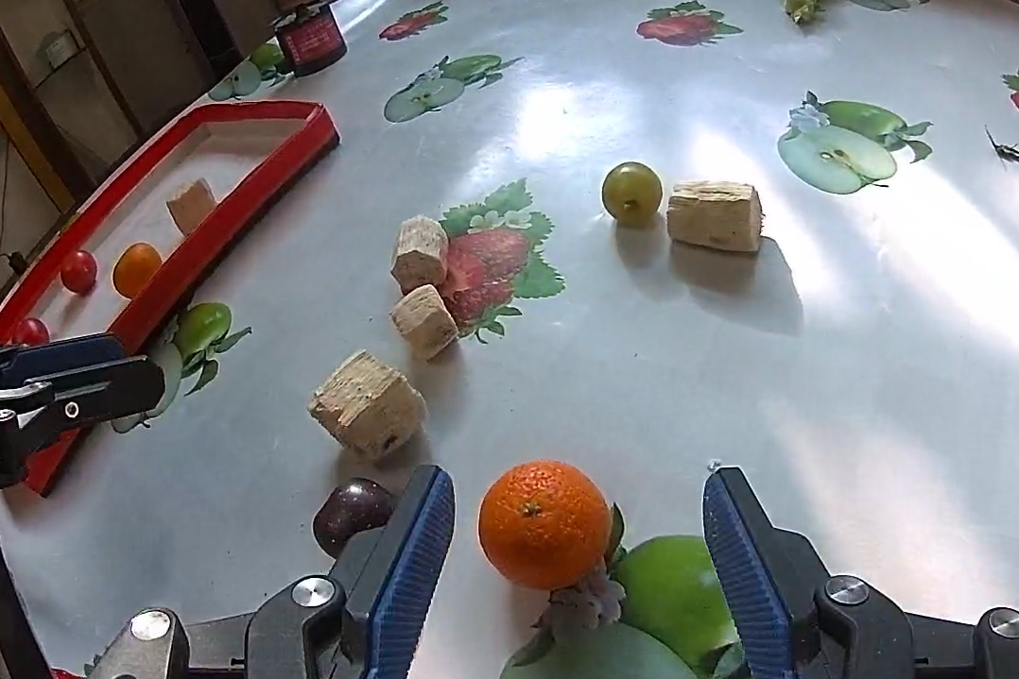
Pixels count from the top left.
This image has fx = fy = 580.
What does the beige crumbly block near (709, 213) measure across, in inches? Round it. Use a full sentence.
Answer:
The true width of the beige crumbly block near (709, 213) is 1 in.
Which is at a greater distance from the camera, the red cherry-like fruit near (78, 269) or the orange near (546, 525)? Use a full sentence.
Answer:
Comparing the orange near (546, 525) and the red cherry-like fruit near (78, 269), the more distant object is the red cherry-like fruit.
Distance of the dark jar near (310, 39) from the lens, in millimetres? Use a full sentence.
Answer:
The z-distance from the camera to the dark jar near (310, 39) is 442 mm.
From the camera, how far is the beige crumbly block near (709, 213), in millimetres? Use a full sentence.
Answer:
Relative to the camera, the beige crumbly block near (709, 213) sits at a depth of 217 mm.
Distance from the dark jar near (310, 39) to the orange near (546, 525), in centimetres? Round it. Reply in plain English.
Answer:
Straight-line distance, the orange near (546, 525) to the dark jar near (310, 39): 49 cm.
